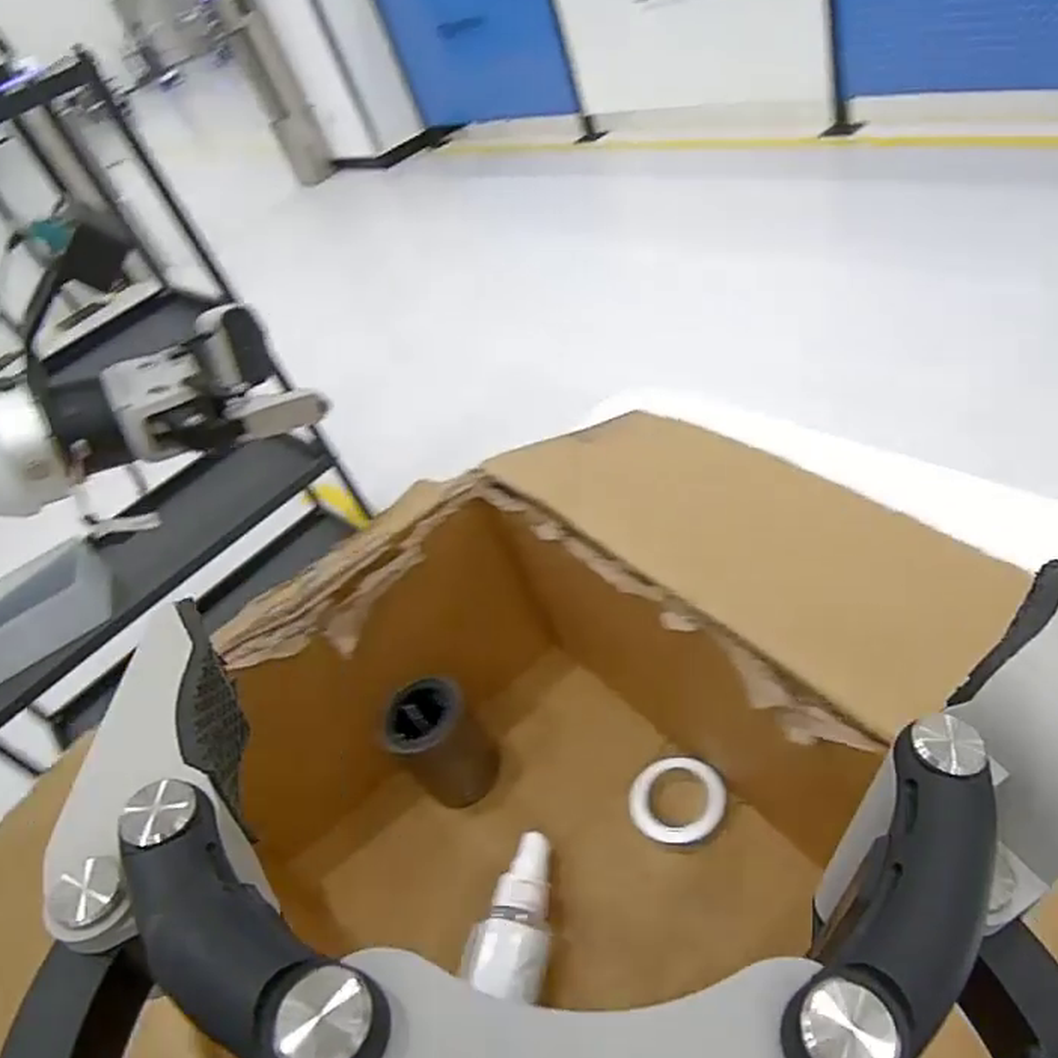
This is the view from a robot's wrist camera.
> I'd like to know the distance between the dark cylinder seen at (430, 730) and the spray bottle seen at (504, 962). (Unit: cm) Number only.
13.2
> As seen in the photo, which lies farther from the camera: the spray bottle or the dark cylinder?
dark cylinder
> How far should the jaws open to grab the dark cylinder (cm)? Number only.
4.0
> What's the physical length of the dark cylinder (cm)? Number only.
7.8
